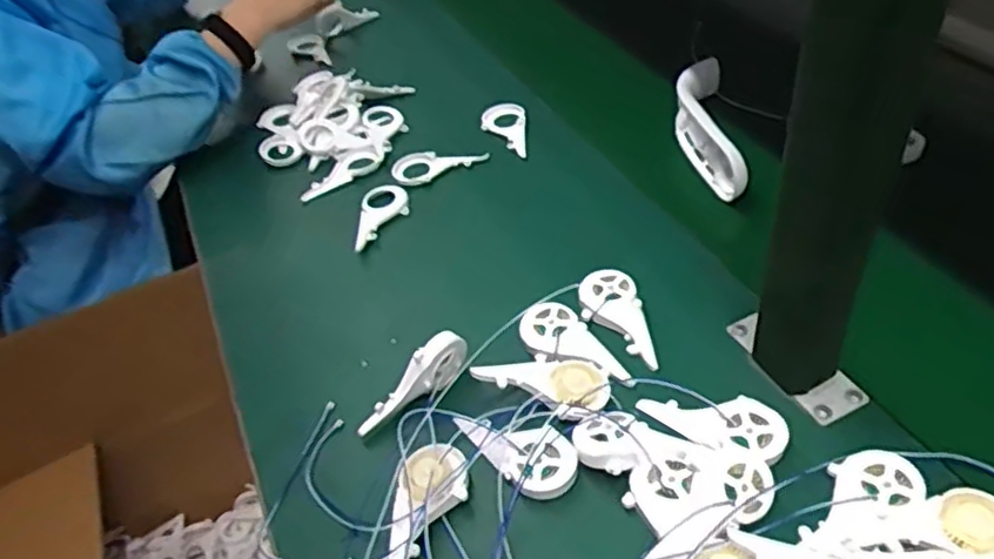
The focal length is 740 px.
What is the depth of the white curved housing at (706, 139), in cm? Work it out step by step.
Edge pixels: (687, 67), (726, 202)
True size: about 13.9 cm
Apparent size = sqrt((726 - 687)^2 + (202 - 67)^2) = 141 px
Distance from the camera = focal length * true size / apparent size = 740 * 13.9 / 141 = 73.0 cm
